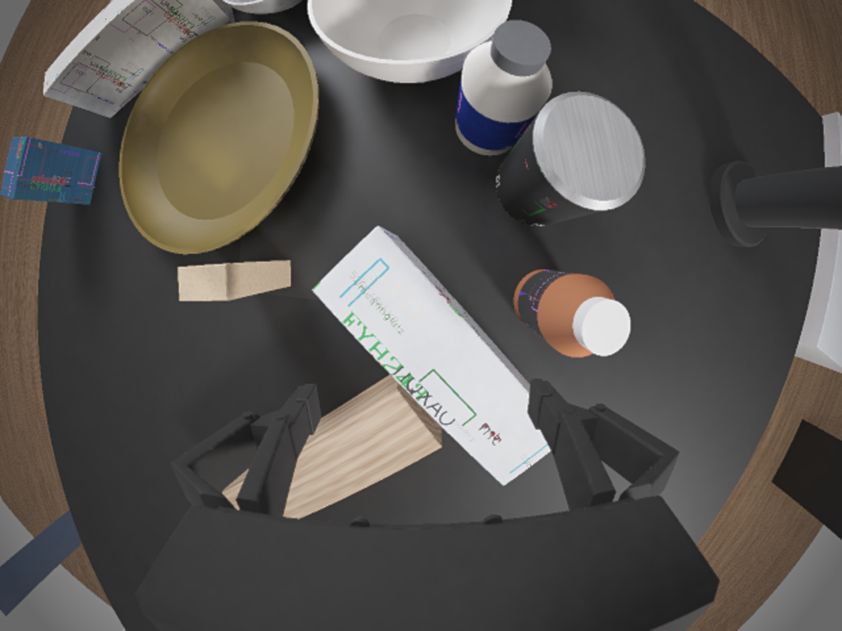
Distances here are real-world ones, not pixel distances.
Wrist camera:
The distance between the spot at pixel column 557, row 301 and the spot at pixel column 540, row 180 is 7.1 cm.
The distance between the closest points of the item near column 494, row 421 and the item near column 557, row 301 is 2.9 cm.
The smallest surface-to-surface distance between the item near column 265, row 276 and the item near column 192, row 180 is 1.7 cm.
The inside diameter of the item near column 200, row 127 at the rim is 21.8 cm.
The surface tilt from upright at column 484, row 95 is 28°.
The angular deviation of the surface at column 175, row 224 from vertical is 57°.
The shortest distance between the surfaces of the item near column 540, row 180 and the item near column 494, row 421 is 7.8 cm.
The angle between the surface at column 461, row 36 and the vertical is 49°.
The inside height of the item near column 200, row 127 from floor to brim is 2.9 cm.
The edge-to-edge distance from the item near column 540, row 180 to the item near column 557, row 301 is 3.5 cm.
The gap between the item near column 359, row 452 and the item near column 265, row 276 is 11.1 cm.
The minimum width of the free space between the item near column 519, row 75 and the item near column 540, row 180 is 0.4 cm.
